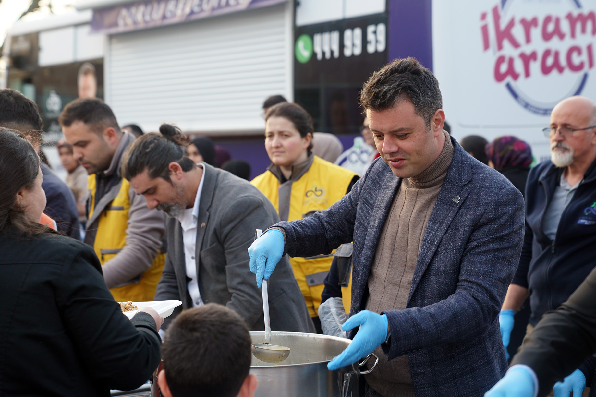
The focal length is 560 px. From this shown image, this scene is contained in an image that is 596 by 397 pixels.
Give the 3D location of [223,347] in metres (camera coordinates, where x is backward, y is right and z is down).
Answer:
(-1.51, -0.20, 0.40)

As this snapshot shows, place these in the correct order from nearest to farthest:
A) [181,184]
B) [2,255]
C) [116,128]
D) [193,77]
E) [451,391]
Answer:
[2,255], [451,391], [181,184], [116,128], [193,77]

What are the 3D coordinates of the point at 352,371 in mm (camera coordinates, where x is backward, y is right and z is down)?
(-2066, 199, 633)

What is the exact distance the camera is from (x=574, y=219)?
3343 millimetres

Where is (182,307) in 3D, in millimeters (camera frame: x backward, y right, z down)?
(-3273, -675, 636)

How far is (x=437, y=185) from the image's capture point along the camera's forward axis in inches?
83.0

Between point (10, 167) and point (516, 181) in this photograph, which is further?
point (516, 181)

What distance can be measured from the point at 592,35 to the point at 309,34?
2.85 metres

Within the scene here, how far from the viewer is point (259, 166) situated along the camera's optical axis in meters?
7.06

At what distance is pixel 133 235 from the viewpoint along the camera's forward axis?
140 inches

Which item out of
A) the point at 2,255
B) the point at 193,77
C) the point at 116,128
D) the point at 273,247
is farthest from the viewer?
the point at 193,77

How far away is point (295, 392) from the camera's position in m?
1.91

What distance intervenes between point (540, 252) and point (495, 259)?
6.34ft

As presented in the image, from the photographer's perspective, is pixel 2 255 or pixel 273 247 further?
pixel 273 247

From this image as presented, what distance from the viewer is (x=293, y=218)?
12.9ft

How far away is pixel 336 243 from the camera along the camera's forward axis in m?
2.46

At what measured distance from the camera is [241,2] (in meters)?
6.95

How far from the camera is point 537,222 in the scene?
357 centimetres

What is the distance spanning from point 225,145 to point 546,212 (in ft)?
15.6

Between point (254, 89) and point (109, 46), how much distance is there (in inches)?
124

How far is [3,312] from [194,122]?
655 centimetres

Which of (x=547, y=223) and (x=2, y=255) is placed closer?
(x=2, y=255)

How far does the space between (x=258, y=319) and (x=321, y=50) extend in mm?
4088
